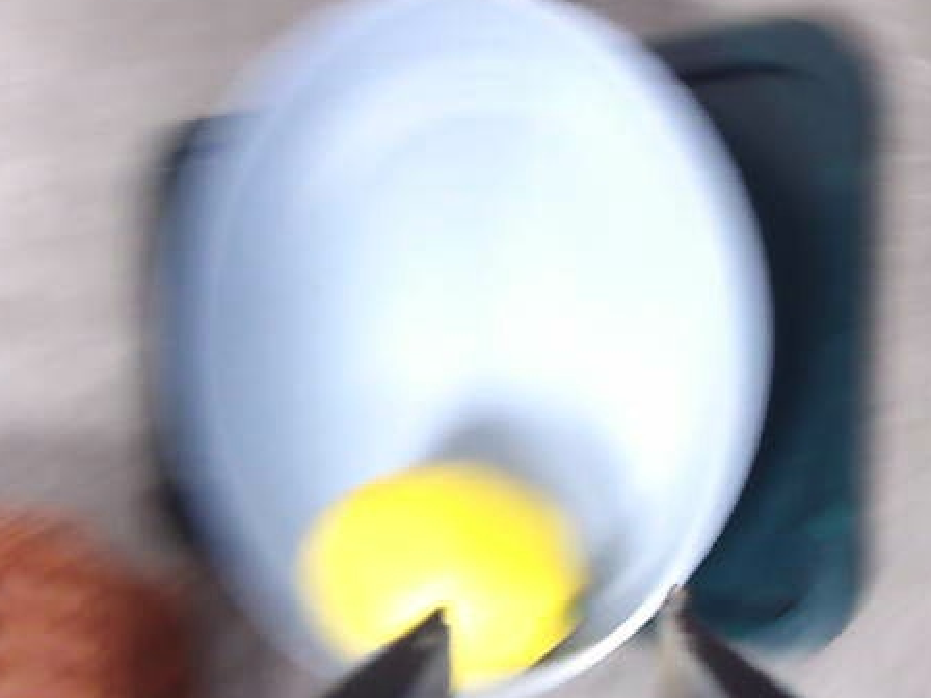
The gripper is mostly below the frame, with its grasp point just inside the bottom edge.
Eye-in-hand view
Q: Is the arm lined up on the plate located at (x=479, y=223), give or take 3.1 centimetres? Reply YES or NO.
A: NO
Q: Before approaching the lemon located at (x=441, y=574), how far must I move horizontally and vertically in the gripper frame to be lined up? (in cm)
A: left 3.0 centimetres; down 4.1 centimetres
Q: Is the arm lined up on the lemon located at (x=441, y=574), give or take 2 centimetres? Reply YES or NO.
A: NO
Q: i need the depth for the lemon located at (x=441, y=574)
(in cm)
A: 23.2 centimetres
